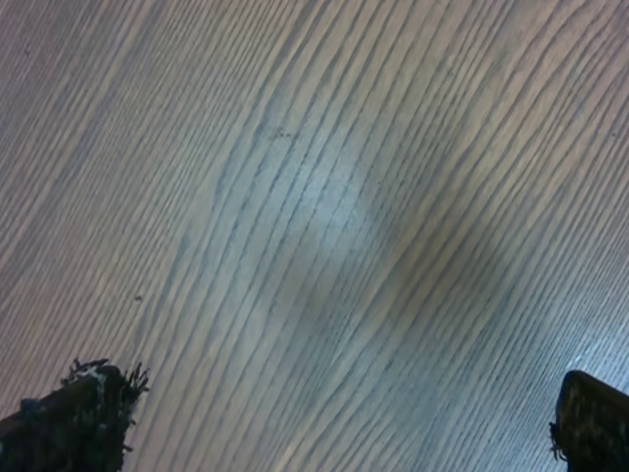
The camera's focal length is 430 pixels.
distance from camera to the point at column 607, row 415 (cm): 7.4
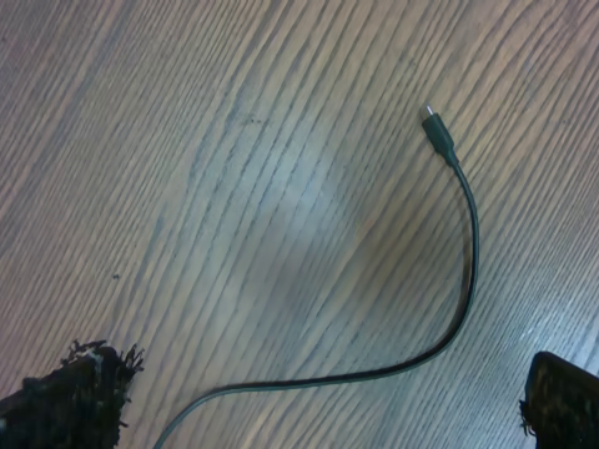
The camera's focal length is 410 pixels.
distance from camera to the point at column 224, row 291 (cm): 27.3
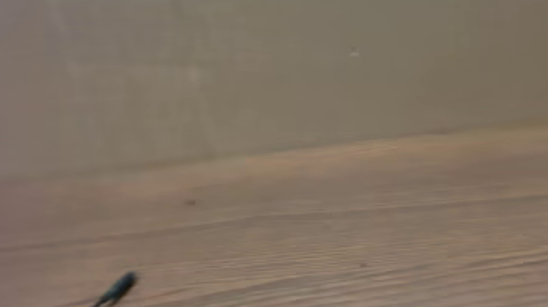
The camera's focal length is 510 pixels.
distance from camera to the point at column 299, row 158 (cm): 61.7
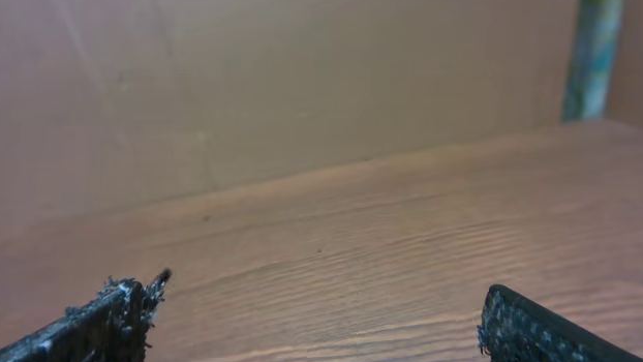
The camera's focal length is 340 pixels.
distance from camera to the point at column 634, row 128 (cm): 54.8
